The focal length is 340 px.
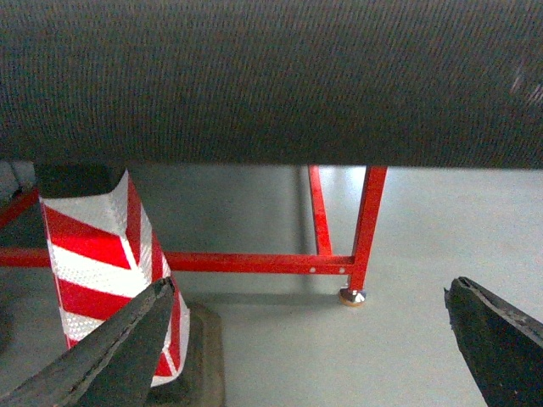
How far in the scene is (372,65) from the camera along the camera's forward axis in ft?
0.343

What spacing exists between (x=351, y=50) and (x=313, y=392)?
0.809 metres

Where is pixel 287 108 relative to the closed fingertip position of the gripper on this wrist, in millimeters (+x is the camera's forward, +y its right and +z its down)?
(10, -6, -56)

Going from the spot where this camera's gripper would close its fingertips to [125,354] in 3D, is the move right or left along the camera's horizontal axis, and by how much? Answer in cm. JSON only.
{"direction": "left", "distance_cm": 4.2}

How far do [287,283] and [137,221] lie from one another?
22.25 inches

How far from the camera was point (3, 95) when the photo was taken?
112 mm

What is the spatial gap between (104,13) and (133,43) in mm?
12

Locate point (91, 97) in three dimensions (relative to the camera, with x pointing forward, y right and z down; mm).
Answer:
(111, -61, -37)

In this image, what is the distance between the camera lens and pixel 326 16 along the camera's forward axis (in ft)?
0.326

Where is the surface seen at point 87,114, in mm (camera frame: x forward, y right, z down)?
(114, -64, -33)

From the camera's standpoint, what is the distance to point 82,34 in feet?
0.340

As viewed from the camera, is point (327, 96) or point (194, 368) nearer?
point (327, 96)

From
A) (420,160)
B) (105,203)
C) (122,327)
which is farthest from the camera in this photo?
(105,203)

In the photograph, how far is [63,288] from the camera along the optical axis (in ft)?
1.791

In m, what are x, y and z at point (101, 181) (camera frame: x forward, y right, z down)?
(0.490, -0.256, -0.043)

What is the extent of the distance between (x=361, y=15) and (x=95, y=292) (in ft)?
1.953

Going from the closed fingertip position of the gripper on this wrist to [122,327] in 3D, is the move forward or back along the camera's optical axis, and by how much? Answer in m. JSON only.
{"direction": "back", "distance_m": 0.025}

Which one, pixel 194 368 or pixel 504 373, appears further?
pixel 194 368

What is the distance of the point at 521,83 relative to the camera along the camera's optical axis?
0.349 feet

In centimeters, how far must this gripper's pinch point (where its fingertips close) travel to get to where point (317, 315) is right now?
88.5

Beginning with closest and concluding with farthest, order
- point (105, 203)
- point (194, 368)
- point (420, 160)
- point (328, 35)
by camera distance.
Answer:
point (328, 35)
point (420, 160)
point (105, 203)
point (194, 368)

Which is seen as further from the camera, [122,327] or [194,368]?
[194,368]

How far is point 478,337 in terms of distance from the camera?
3.41 inches

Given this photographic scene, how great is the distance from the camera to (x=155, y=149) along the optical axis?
0.401 feet

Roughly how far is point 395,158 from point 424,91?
27mm

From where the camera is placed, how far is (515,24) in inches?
3.89
